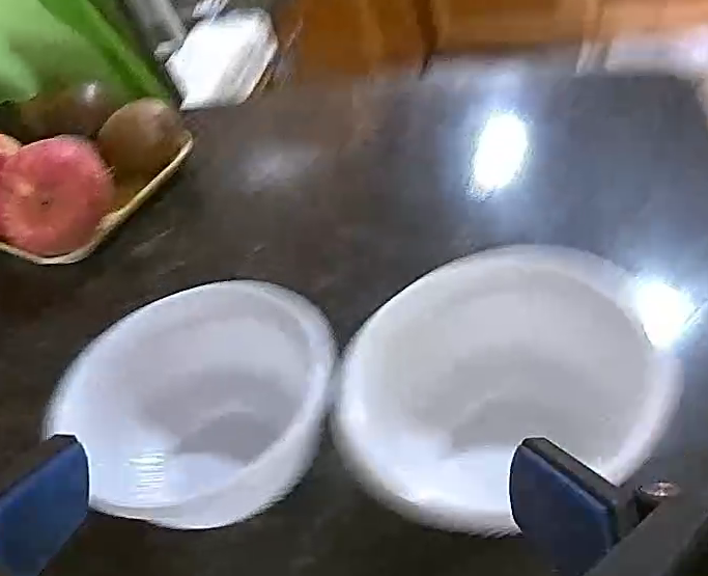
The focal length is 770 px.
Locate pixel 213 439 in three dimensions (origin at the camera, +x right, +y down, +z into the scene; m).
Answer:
(-0.065, 0.070, 0.350)

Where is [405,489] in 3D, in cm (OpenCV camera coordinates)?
(1.7, 6.6, 24.8)

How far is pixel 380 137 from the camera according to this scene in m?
0.501

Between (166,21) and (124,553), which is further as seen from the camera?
(166,21)

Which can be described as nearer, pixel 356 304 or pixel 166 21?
pixel 356 304

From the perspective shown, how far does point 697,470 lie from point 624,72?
0.312 meters

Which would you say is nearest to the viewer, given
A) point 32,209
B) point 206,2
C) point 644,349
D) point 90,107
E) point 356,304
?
point 644,349

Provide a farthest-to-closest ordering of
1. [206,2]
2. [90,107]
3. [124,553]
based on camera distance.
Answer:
1. [206,2]
2. [90,107]
3. [124,553]

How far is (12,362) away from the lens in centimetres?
42.0

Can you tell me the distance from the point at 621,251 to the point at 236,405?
20.4 cm

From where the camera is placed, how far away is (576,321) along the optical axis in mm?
295

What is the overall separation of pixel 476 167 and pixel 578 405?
7.65 inches

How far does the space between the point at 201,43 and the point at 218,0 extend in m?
0.174

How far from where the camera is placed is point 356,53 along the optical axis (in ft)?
5.258

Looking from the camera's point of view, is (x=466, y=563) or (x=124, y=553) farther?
(x=124, y=553)

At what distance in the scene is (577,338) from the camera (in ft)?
0.972

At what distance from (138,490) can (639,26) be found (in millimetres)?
2398

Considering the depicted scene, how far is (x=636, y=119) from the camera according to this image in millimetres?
453

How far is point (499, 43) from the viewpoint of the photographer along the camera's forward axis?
241.3cm

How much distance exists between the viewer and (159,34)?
67.7cm

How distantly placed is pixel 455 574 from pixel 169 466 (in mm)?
141

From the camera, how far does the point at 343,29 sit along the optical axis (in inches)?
60.03

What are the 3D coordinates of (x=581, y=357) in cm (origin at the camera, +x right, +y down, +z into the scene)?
(9.0, 2.8, 29.7)
